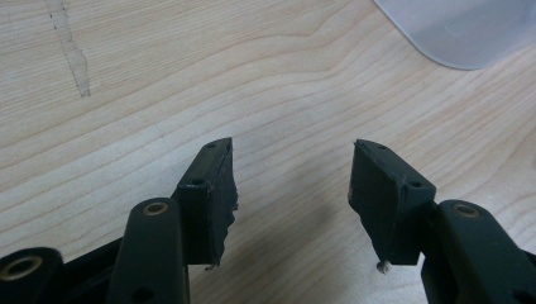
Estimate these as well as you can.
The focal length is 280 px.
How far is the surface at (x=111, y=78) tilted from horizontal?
around 0 deg

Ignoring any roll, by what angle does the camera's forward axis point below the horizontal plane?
around 68 deg

